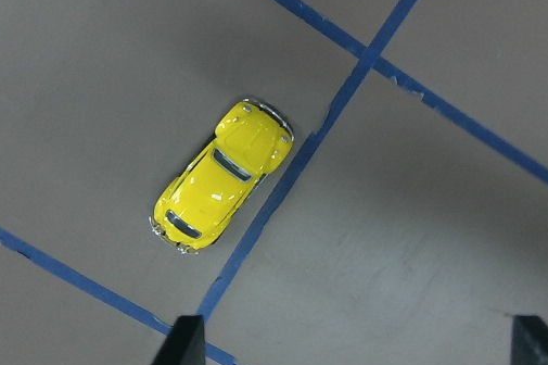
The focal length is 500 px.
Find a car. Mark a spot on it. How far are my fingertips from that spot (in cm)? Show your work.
Where the fingertips would meet: at (354, 328), depth ≈ 16.0 cm
Car: at (251, 142), depth ≈ 31.7 cm
Ahead = object depth - fingertip depth = 31.7 - 16.0 = 15.7 cm
Right of the fingertips ≈ -5.3 cm
Down from the fingertips ≈ -6.0 cm
Total distance = √(ahead² + right² + down²) = √(15.7² + (-5.3)² + (-6.0)²) = 17.6 cm
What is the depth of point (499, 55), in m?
0.348
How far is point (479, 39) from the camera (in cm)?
34.6
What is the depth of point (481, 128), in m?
0.354
